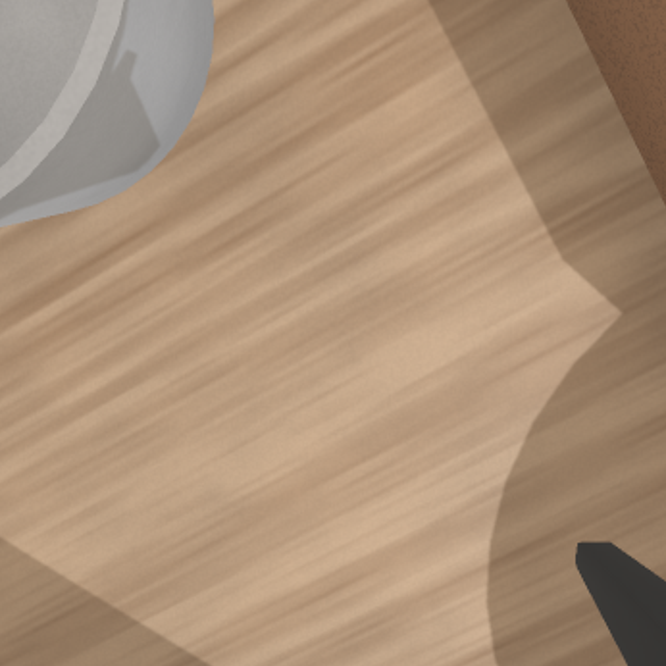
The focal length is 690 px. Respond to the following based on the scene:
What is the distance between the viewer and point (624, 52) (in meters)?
0.142

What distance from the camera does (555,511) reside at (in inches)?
7.12

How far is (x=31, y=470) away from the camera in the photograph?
17.2 centimetres

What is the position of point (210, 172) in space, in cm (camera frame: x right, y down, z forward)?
(-2.8, -3.7, 15.6)

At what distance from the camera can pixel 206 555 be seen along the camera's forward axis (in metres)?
0.180

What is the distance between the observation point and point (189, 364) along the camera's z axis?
16.7cm

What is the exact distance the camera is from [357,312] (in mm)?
166

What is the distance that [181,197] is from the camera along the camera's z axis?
157 mm

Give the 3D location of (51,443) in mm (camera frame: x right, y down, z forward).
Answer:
(-72, 28, 170)

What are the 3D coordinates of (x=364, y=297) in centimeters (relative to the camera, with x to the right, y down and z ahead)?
(0.7, -0.9, 16.5)

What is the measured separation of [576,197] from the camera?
162 millimetres

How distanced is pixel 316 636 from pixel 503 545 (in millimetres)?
54

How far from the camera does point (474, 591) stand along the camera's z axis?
0.185 m
